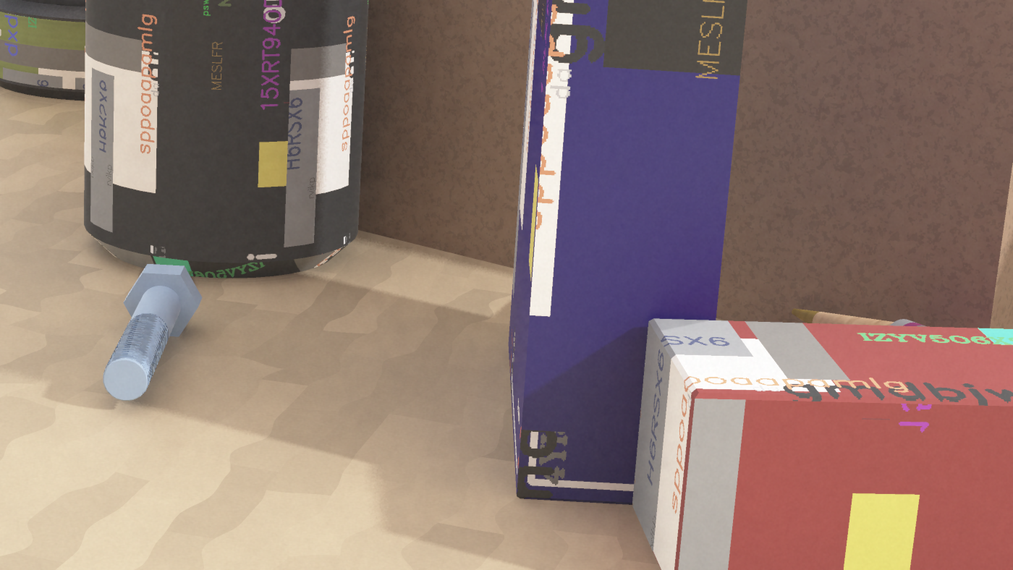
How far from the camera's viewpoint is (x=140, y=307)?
47.0cm

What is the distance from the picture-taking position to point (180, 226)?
1.733 feet

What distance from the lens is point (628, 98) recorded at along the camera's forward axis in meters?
0.380

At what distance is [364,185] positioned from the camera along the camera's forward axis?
59.1 centimetres

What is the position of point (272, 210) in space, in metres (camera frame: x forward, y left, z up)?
(0.531, 0.062, 0.020)

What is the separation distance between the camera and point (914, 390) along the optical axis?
1.176 ft

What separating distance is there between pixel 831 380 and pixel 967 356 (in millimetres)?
35

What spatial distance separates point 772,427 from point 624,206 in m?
0.058

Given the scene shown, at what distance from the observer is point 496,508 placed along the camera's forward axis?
398 millimetres

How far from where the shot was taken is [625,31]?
37.6 centimetres

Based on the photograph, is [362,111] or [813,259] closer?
[813,259]

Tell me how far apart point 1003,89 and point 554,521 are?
0.540 ft

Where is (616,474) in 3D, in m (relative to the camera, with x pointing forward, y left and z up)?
(0.401, -0.022, -0.038)

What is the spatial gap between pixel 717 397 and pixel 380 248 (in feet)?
0.792

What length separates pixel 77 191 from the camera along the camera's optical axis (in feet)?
2.027

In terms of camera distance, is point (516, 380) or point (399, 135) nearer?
point (516, 380)

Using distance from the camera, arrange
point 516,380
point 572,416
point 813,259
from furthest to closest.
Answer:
point 813,259 → point 516,380 → point 572,416

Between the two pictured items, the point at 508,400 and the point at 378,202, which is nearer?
the point at 508,400

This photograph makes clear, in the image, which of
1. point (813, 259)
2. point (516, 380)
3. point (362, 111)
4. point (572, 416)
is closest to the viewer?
point (572, 416)

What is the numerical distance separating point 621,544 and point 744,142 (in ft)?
0.535

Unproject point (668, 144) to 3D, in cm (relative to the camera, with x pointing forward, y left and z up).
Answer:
(38.3, -3.1, 2.7)

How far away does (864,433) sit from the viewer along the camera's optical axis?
35.4 cm

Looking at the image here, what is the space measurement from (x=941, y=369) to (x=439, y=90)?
0.762 ft
